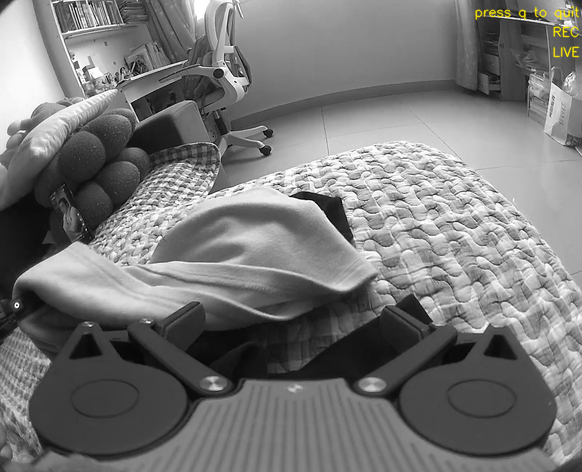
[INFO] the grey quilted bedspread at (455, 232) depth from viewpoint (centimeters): 22.7
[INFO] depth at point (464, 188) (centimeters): 27.2
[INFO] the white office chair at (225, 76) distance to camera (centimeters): 115.0
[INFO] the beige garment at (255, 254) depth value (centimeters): 20.2
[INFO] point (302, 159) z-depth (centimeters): 136.9
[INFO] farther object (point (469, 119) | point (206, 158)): point (469, 119)
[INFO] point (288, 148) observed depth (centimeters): 153.7
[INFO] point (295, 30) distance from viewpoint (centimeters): 162.5
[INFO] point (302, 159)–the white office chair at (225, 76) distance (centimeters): 60.2
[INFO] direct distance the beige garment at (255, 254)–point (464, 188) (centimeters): 25.3
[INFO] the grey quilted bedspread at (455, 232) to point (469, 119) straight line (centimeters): 160.4
